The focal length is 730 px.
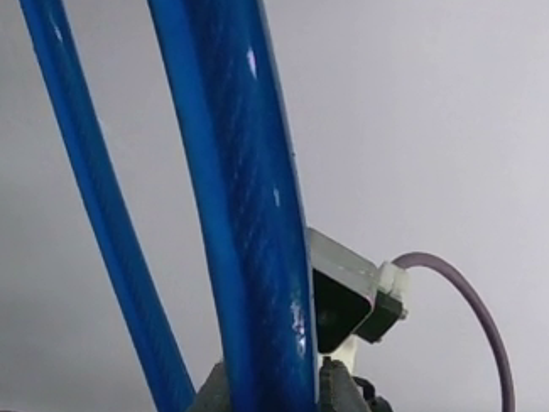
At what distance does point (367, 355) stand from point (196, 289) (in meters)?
0.245

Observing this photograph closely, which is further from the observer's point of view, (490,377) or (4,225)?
(490,377)

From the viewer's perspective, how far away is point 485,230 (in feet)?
2.727

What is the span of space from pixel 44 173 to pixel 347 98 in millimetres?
295

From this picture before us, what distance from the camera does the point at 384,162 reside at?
0.763m

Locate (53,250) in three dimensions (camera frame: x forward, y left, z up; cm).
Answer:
(72.7, 21.5, -4.5)

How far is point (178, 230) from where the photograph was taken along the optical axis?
736mm

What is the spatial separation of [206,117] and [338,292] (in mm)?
208

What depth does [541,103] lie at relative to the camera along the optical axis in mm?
776

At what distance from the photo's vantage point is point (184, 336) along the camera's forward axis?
0.780m

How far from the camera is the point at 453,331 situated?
89.0 cm

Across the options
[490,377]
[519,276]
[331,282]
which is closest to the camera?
[331,282]

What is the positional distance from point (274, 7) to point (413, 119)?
0.596 feet

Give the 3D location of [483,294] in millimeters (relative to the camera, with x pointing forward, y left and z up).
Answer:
(873, -257, -108)

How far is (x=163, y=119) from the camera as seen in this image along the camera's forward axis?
0.694m

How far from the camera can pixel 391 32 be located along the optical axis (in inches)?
27.89

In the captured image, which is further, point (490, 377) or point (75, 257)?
point (490, 377)
